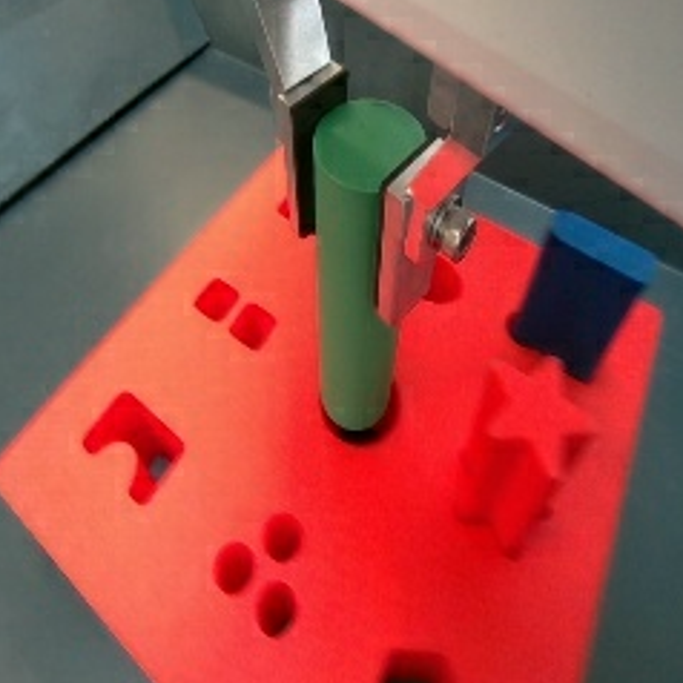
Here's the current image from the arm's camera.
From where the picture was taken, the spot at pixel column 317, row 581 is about 169 millimeters away.
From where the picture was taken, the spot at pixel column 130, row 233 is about 330 millimeters away.
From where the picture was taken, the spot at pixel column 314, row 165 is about 143 millimeters away.
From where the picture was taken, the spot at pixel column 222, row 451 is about 193 millimeters away.
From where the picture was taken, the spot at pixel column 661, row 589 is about 212 millimeters away.
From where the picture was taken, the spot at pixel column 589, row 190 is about 315 millimeters away.
